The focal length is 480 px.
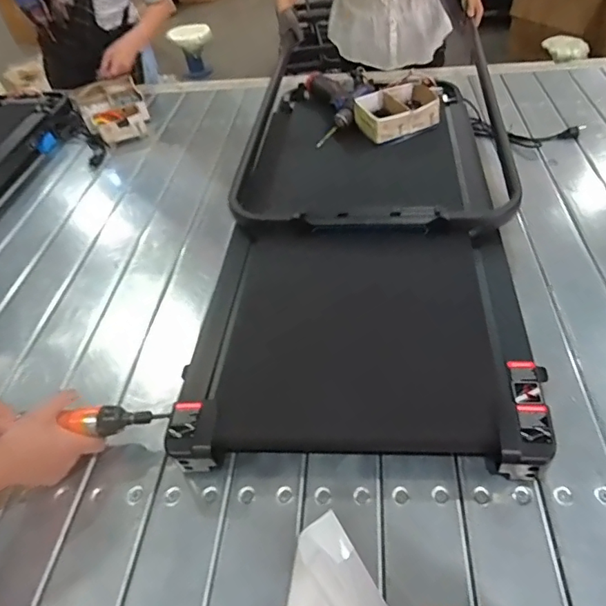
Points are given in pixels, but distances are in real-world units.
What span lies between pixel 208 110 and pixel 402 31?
2.225 feet

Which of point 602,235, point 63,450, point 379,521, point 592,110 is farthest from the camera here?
point 592,110

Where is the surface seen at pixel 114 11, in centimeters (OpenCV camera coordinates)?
(-58.4, -91.2, 149.7)

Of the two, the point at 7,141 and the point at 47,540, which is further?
the point at 7,141

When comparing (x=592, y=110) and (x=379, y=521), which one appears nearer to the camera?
(x=379, y=521)

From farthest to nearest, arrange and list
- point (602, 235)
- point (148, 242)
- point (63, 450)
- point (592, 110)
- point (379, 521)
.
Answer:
point (592, 110) > point (148, 242) > point (602, 235) > point (63, 450) > point (379, 521)

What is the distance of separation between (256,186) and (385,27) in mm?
828

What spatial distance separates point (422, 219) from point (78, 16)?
4.423 ft

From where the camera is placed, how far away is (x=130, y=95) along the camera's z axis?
151.0 cm

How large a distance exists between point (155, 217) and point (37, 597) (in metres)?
0.738

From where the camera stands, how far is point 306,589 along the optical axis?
531 millimetres

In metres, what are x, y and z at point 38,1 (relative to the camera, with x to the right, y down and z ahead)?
(-0.752, -0.867, 1.391)

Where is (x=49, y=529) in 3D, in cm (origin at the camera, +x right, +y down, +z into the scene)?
(-32.4, 28.9, 68.4)

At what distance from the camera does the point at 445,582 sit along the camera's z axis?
1.841 feet

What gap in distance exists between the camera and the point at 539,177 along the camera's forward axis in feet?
3.617

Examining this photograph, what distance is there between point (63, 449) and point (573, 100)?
145.4 centimetres

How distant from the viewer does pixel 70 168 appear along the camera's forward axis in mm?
1363

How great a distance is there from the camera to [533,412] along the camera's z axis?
1.980 feet

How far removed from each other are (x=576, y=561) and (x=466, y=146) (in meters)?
0.793

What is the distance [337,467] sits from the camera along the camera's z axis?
2.204 feet

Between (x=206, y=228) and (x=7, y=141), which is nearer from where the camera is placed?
(x=206, y=228)

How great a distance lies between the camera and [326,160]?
1.093 meters

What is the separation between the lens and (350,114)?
3.727 ft
